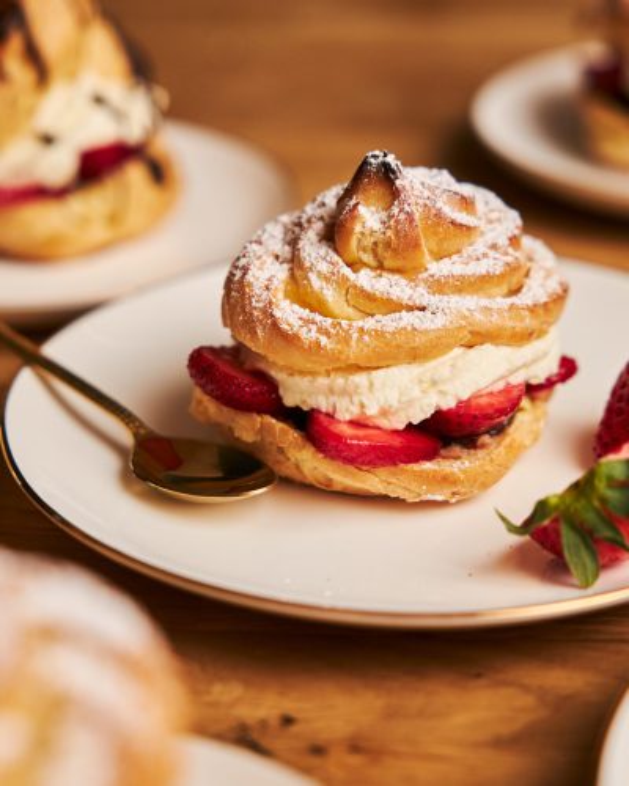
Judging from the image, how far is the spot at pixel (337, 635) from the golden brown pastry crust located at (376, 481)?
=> Just about 43mm.
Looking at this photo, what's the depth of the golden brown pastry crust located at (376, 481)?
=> 453mm or so.
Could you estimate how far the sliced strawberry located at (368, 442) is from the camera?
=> Roughly 451mm from the viewpoint.
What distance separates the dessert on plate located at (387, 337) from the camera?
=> It's about 446mm away.
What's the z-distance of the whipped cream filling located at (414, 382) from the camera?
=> 453mm, roughly.
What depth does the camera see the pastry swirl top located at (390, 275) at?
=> 460mm or so.
